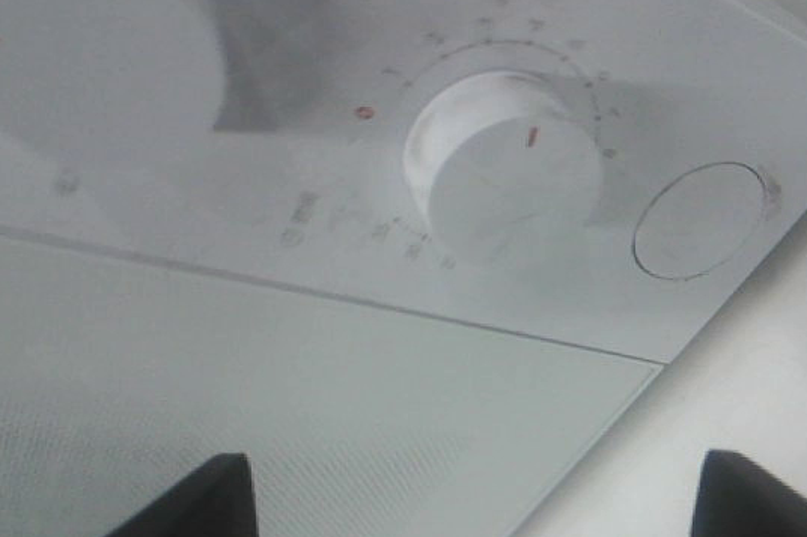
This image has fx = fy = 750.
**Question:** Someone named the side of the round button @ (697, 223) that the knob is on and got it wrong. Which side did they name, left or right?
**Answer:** Right

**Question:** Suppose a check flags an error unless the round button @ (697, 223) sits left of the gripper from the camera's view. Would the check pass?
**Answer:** No

